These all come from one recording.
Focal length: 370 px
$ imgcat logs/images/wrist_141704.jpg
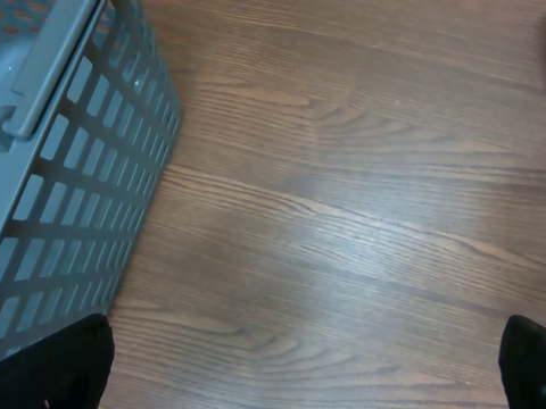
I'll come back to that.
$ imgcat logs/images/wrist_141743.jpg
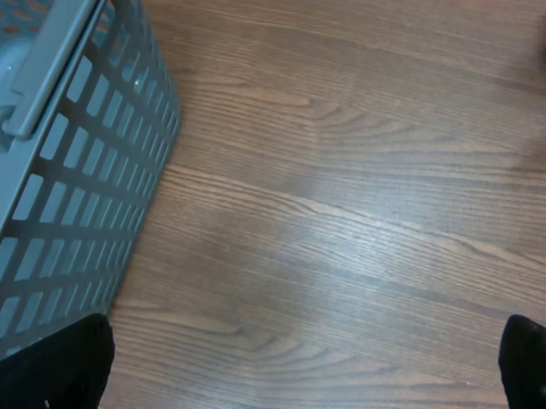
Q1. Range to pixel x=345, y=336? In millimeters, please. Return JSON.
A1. {"answer_mm": 417}

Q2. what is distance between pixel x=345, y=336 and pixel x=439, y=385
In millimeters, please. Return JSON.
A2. {"answer_mm": 120}

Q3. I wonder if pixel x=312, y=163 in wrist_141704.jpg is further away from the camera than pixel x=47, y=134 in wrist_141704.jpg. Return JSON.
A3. {"answer": true}

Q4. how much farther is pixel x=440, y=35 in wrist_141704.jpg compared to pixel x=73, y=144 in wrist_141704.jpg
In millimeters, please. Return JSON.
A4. {"answer_mm": 213}

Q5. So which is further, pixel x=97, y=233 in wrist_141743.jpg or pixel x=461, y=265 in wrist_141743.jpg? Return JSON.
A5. {"answer": "pixel x=461, y=265 in wrist_141743.jpg"}

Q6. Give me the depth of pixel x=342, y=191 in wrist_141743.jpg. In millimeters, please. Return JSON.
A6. {"answer_mm": 440}

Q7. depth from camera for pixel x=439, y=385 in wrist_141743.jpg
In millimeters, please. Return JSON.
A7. {"answer_mm": 402}

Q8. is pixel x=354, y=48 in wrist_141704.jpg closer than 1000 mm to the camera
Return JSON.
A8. {"answer": true}

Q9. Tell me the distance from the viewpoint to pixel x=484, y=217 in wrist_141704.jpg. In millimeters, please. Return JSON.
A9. {"answer_mm": 426}

